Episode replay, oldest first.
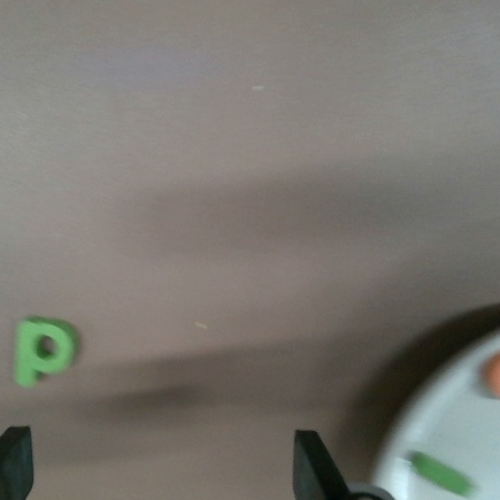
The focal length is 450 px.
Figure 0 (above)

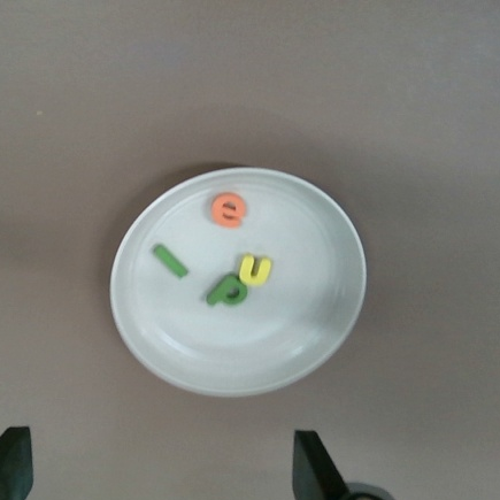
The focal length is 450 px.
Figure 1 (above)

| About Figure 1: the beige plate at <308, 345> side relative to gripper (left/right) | right |
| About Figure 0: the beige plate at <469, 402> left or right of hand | right |
